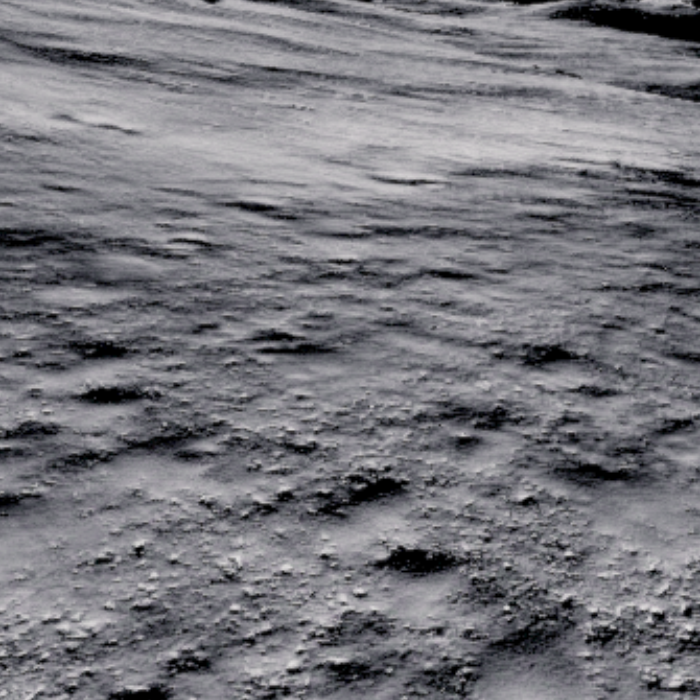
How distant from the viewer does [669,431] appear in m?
7.58

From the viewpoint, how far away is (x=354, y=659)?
15.2 ft

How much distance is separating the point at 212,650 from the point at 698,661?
367cm

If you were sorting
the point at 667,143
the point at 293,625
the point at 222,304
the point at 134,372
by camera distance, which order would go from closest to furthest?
the point at 293,625, the point at 134,372, the point at 222,304, the point at 667,143

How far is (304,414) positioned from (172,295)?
12.2 feet

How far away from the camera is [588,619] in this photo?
4931mm

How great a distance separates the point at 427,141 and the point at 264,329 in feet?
51.5

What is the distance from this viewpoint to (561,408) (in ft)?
26.1

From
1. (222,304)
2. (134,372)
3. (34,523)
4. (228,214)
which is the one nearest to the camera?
(34,523)

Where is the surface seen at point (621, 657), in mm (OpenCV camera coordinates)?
(2069, 2348, 4583)

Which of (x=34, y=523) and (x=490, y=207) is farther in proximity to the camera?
(x=490, y=207)

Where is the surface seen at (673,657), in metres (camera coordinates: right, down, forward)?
(2.50, 2.38, 4.57)

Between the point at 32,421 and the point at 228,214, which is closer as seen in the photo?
the point at 32,421

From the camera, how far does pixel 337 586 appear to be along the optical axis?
529 cm

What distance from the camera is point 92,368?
27.7ft

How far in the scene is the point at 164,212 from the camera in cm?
1393

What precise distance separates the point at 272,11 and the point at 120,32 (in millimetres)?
39511

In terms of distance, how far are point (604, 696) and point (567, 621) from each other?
0.72m

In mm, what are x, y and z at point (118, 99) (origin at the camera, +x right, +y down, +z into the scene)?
(-6863, -7522, 23838)

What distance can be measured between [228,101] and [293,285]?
17036 mm

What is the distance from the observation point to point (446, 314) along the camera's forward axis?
10394 millimetres

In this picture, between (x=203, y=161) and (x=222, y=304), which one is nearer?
(x=222, y=304)

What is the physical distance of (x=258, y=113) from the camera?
80.8ft
